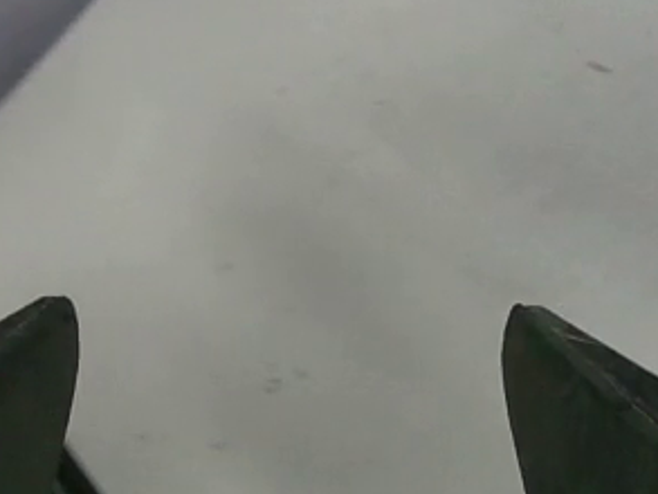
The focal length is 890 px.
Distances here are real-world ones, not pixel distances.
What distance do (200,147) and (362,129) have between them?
114 mm

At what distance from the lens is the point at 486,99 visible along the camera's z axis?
0.486m

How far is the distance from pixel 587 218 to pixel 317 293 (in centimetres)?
14.5

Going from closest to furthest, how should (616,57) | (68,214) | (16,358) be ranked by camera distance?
(16,358) → (616,57) → (68,214)

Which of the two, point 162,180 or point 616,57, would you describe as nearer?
point 616,57

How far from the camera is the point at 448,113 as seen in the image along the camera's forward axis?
1.616 feet

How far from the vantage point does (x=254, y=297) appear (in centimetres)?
49.7

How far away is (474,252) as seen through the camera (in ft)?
1.472

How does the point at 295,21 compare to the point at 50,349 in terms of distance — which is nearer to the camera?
the point at 50,349

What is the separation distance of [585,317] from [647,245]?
4.4 centimetres

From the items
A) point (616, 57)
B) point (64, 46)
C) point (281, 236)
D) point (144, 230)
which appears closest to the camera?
point (616, 57)

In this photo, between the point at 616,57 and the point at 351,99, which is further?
the point at 351,99

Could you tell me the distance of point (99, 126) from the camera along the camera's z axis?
0.620 metres

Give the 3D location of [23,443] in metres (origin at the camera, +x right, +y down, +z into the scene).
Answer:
(-0.042, 0.027, 0.122)

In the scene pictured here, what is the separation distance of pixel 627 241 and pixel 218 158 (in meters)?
0.256

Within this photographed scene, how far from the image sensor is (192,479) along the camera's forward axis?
0.464 meters

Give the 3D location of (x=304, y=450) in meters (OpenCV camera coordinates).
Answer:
(-0.012, 0.100, 0.442)

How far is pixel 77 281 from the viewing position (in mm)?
564

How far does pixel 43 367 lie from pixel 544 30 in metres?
0.416

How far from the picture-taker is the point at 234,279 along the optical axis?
1.667 feet

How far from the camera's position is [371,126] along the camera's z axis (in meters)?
0.512

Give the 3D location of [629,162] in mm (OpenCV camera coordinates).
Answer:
(147, -41, 433)

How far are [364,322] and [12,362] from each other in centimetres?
34.9
